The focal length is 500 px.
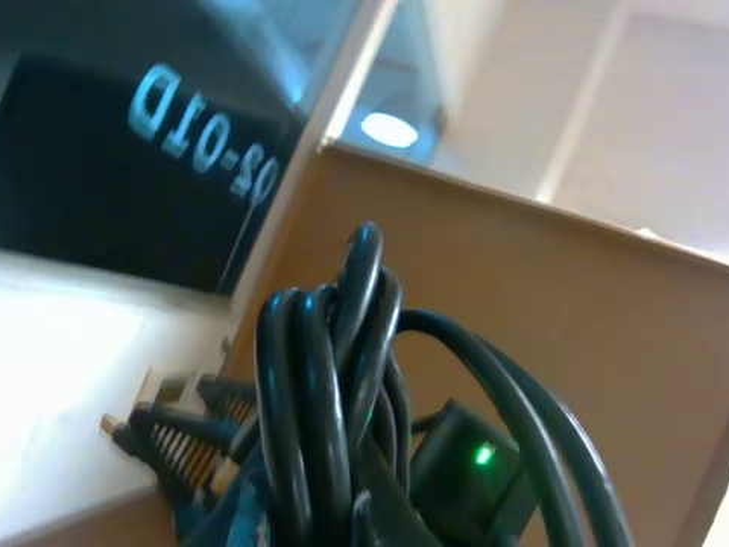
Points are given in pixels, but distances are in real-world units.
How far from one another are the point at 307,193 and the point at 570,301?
0.550 meters

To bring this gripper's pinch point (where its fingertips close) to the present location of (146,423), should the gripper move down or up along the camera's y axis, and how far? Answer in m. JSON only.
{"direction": "down", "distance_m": 0.051}

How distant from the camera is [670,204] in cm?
193.8

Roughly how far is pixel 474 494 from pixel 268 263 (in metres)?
0.831

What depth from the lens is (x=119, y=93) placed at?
0.614 metres

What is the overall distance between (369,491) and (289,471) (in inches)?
0.46

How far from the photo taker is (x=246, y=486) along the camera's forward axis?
0.219 feet

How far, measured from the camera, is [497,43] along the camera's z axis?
2.170 meters

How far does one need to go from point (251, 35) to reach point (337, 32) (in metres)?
0.303

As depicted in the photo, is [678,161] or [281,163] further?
[678,161]

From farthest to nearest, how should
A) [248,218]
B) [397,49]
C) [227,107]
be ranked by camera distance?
[397,49], [248,218], [227,107]

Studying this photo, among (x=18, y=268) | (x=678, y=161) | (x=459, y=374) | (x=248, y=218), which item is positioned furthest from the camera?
(x=678, y=161)

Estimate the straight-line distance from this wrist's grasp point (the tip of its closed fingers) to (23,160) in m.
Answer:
0.601

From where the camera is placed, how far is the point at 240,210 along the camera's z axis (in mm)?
967

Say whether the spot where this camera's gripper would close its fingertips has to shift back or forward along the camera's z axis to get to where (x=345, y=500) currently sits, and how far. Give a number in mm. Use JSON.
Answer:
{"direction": "back", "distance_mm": 26}

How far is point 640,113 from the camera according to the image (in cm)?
200.1

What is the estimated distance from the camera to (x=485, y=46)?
2.152 metres

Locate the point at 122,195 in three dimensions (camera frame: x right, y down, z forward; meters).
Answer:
(-0.347, -0.112, 0.679)

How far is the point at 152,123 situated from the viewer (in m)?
0.685

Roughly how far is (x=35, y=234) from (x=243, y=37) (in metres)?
0.452

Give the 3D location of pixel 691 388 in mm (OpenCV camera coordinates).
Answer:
(506, 178, 801)

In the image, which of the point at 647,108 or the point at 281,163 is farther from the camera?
the point at 647,108

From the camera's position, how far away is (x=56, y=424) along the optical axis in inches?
26.24

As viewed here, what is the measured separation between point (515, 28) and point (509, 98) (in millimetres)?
312

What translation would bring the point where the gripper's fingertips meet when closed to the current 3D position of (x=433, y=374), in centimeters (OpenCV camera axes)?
(13.4, 15.2, 82.6)

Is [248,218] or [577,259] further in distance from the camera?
[248,218]

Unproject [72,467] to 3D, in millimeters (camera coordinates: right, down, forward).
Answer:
(-453, 300, 724)
